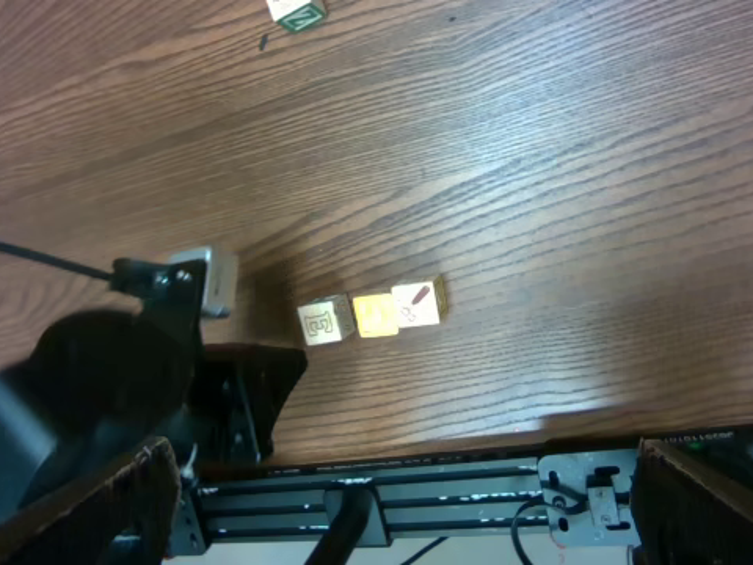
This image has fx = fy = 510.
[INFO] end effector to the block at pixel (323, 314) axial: 261 mm
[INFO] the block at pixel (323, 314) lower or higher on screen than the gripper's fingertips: Higher
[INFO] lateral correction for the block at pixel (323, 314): Left
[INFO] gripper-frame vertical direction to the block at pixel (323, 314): Down
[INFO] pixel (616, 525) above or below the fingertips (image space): Below
